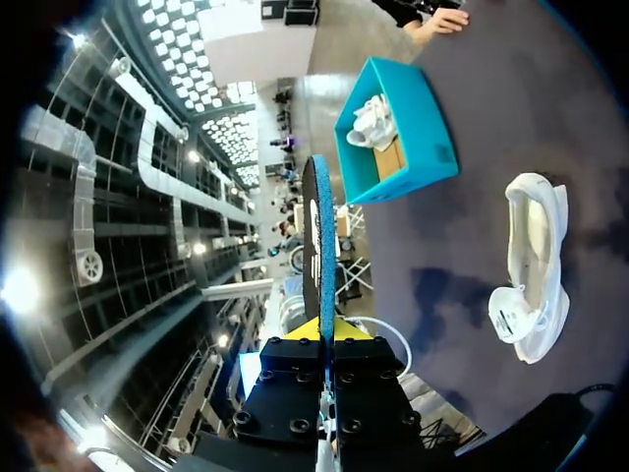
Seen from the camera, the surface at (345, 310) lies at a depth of 4.69 meters.
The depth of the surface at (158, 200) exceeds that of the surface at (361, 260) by 0.94 meters.
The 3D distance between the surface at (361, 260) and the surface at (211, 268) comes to 5.98 meters.
